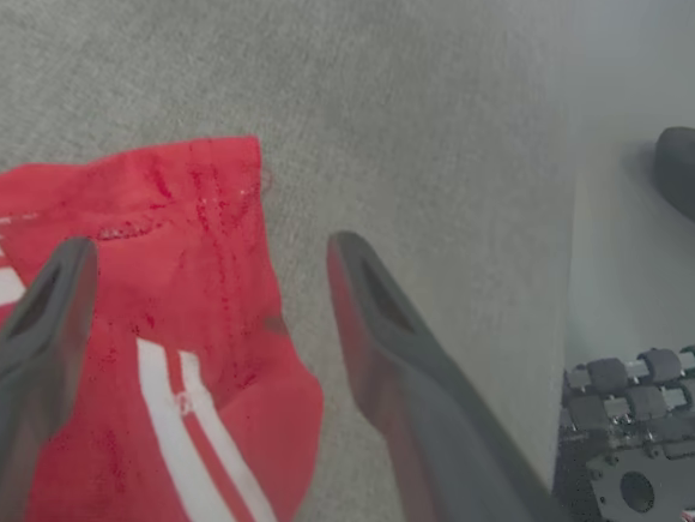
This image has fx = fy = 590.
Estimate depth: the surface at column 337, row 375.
16.0 cm
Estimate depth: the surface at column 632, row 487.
41.5 cm
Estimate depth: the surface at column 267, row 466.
14.1 cm
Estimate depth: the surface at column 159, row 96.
16.4 cm
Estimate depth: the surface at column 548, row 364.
20.2 cm
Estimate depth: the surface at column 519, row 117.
22.9 cm
